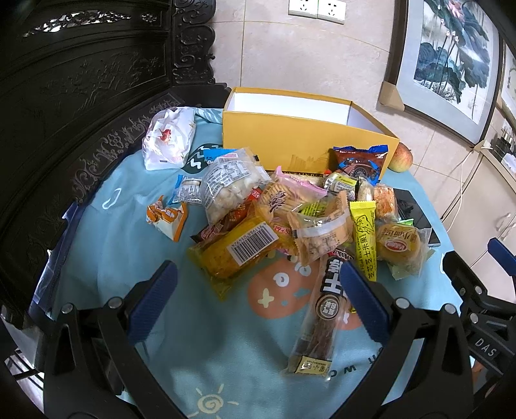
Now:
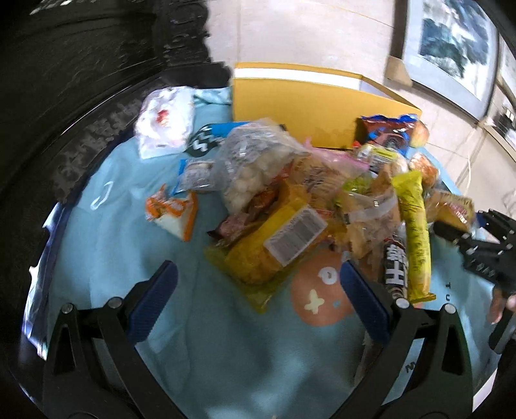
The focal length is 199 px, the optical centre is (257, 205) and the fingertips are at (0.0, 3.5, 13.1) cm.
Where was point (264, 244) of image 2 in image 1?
[227, 248]
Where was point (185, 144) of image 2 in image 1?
[184, 161]
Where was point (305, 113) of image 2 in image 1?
[284, 142]
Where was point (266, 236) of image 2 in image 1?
[229, 242]
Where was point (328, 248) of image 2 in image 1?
[286, 258]
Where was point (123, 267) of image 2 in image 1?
[125, 257]
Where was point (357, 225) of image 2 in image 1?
[304, 240]
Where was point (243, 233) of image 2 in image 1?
[214, 239]
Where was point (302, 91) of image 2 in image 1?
[280, 125]
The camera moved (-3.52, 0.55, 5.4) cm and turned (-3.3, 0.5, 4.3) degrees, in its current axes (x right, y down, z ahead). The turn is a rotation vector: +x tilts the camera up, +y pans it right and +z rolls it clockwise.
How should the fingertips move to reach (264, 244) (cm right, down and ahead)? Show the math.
Match in image 1: (227, 248)
Lens distortion: small
Corrected for the turn = (227, 248) rotated by (3.3, -0.5, -4.3) degrees = (228, 238)
Disparity in x = 228 - 264 = -36 px
Pixels from centre = 228 - 257 = -29 px
Depth = (focal length * move right - pixels from centre * move ahead) / disparity = (199 * (-3.52) - (-29) * 5.4) / (-36) = (-700.48 - (-156.6)) / (-36) = -543.88 / (-36) = 15.1 cm
Right of the camera = (x - centre x) * depth / focal length = (264 - 257) * 15.1 / 199 = 0.5 cm
Down from the camera = (y - centre y) * depth / focal length = (244 - 205) * 15.1 / 199 = 3.0 cm
From the fingertips = (right, down, depth) - fingertips = (0.5, 3.0, 15.1) - (0.0, 3.5, 13.1) = (0.5, -0.5, 2.0) cm
Between the fingers? no
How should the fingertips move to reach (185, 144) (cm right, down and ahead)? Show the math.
Match in image 1: (184, 161)
Lens distortion: too large to triangulate
Estimated depth ≈ 30.1 cm
Right of the camera ≈ -11.8 cm
Down from the camera ≈ -10.0 cm
From the fingertips = (right, down, depth) - fingertips = (-11.8, -10.0, 30.1) - (0.0, 3.5, 13.1) = (-11.8, -13.5, 17.0) cm
Between the fingers? no
